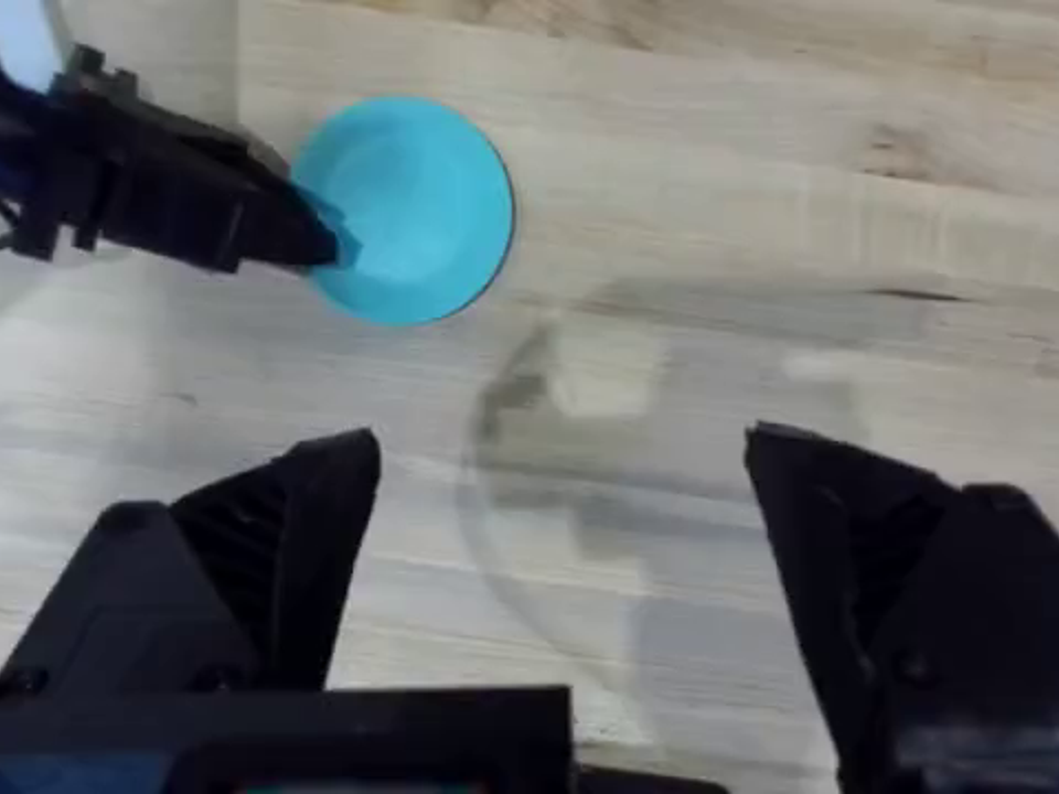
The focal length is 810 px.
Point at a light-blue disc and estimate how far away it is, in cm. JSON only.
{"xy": [398, 168], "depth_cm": 41.1}
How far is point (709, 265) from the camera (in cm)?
42.0
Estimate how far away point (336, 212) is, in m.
0.413
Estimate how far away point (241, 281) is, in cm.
42.1
